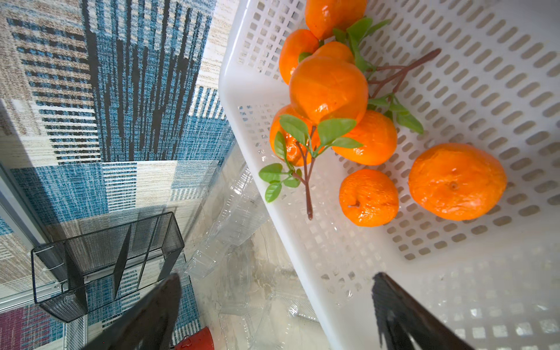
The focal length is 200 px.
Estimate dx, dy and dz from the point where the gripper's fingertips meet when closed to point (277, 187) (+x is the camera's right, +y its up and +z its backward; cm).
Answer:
(0.0, 3.7, -10.5)

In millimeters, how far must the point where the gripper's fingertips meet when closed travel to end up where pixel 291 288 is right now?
303

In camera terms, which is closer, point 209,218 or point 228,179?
point 228,179

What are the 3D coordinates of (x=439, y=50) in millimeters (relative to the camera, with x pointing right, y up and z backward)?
(142, 100, -170)

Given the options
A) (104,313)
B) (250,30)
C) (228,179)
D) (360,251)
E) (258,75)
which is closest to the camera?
(360,251)

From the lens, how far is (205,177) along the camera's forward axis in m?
0.61

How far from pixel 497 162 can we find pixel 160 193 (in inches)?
26.45

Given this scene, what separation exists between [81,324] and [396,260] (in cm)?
103.1

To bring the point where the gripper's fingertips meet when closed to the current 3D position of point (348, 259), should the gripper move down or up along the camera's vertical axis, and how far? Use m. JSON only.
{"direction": "down", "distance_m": 0.032}

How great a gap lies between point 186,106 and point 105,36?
14.5 centimetres

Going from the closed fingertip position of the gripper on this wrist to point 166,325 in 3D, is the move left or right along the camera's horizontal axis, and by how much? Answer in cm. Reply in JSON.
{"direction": "left", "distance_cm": 4.8}

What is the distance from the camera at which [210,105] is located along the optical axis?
1.344 ft

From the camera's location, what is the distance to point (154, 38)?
278 mm

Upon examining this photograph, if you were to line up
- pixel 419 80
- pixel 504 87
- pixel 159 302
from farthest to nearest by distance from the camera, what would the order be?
pixel 419 80 > pixel 504 87 > pixel 159 302

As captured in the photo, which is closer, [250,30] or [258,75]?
[250,30]

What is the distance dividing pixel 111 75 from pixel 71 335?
869 mm

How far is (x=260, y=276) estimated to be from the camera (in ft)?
1.42

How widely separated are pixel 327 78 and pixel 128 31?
0.957ft

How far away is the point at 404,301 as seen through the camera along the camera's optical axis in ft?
0.24

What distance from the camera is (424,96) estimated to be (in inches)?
7.17

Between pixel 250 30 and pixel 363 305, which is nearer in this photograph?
pixel 363 305

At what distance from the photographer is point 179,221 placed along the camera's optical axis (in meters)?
0.78

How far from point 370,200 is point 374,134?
0.192 ft

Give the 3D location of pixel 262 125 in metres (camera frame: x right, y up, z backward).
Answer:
(-0.019, 0.061, -0.269)

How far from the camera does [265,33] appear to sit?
246 mm

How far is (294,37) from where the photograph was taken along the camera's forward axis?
21.5cm

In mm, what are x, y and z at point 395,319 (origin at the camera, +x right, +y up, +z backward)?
(48, -55, -79)
